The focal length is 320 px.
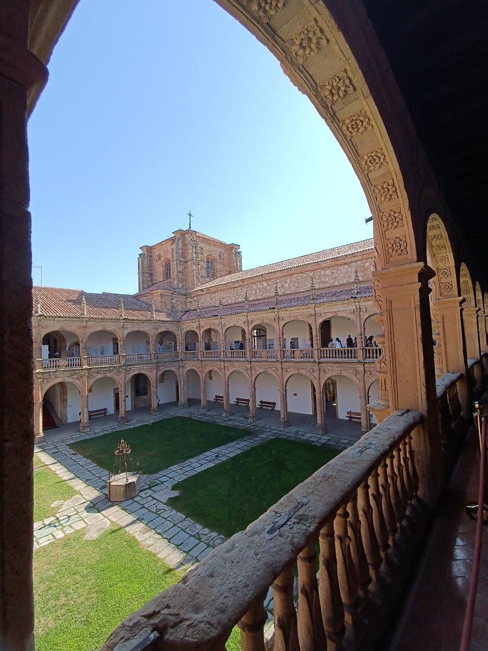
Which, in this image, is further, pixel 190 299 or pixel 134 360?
pixel 190 299

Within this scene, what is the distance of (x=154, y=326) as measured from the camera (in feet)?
81.5

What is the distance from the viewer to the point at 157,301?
27.7 meters

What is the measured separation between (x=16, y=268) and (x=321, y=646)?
2119 millimetres

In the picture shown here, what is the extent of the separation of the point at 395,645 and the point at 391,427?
1628 millimetres

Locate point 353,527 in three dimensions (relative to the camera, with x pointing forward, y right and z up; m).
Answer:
(2.02, 0.70, -1.30)

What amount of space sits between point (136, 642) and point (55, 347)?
86.1 feet

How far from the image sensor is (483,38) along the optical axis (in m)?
2.85

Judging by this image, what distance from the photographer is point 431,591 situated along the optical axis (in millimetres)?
2258

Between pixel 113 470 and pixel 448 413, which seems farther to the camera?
pixel 113 470

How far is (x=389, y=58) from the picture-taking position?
3.19 meters

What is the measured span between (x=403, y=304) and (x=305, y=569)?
3311 millimetres

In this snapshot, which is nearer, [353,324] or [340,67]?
[340,67]

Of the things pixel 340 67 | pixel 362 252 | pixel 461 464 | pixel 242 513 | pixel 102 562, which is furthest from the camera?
pixel 362 252

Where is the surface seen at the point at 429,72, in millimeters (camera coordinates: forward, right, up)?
(3346, 1971, 2679)

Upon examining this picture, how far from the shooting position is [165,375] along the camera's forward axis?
1081 inches

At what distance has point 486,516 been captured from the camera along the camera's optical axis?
293 cm

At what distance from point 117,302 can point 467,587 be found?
25623mm

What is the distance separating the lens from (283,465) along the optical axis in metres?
13.0

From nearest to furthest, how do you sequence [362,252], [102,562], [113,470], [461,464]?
1. [461,464]
2. [102,562]
3. [113,470]
4. [362,252]

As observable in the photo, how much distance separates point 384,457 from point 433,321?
5.58 metres

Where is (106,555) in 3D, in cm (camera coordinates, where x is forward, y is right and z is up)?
(802, -350, -584)

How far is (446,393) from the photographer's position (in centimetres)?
502
